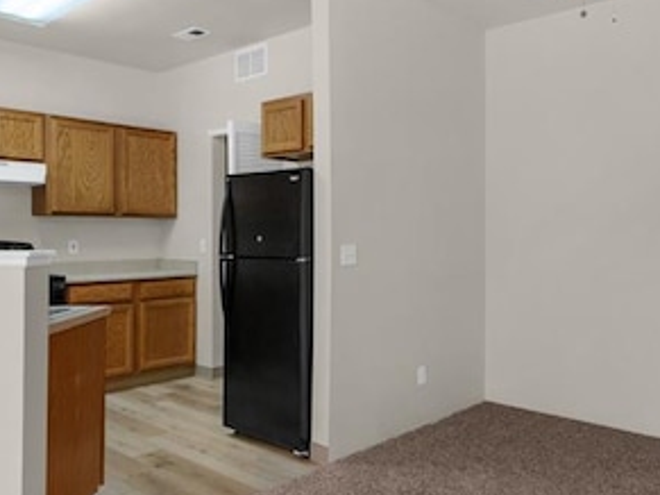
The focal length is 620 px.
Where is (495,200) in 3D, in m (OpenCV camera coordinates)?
(1.24, -0.34, 4.45)

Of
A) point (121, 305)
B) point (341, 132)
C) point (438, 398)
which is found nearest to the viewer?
point (341, 132)

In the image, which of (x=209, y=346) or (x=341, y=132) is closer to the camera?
(x=341, y=132)

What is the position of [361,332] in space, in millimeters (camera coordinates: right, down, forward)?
(206, 491, 3623)

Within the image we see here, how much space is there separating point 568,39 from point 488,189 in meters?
1.17

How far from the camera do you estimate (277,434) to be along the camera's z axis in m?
3.70

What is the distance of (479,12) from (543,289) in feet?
6.42

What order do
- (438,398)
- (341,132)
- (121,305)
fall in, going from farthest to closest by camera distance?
(121,305), (438,398), (341,132)

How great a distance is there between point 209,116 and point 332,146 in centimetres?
250

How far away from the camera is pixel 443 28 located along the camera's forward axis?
13.5 ft

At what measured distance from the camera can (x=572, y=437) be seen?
3.69 meters

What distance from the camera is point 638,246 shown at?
3.69 meters

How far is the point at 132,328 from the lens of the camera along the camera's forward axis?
17.4ft

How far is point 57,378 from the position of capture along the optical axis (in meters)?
2.48

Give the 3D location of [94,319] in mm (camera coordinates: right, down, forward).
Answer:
(-994, 304, 2811)

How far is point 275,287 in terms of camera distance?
3667mm

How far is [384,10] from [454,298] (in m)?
1.95

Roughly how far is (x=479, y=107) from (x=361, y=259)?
1.64 m

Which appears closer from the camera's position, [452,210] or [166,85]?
[452,210]

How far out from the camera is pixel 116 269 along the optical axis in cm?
585

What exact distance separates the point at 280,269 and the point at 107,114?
9.95ft

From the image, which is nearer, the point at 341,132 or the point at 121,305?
the point at 341,132

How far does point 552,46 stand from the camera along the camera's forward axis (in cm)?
406
